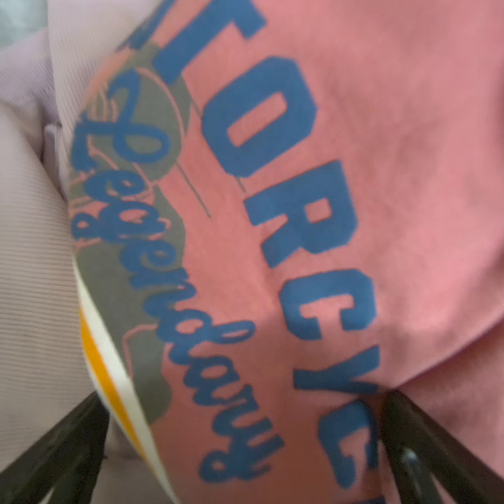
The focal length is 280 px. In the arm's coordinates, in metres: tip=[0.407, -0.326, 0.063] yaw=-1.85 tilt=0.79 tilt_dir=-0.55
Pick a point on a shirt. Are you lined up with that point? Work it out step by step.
Shirt: at (433, 152)
Going straight down, the gripper lands at: (243, 412)
Offset right in the image ≈ 0.029 m
Offset up in the image ≈ 0.060 m
Image right, in the arm's axes = (cos(yaw), sin(yaw)) = (cos(-1.85), sin(-1.85)) = (-0.276, -0.961)
Image up, in the arm's axes = (-sin(yaw), cos(yaw)) = (0.961, -0.276)
Move = offset right × image right + offset up × image up = 0.029 × (-0.276, -0.961) + 0.060 × (0.961, -0.276) = (0.050, -0.044) m
Target = tip + move = (0.407, -0.326) + (0.050, -0.044) = (0.457, -0.370) m
Distance to move = √(0.050² + (-0.044)²) = 0.067 m
Lined up (within 0.02 m)? 0.067 ≥ 0.02, so no
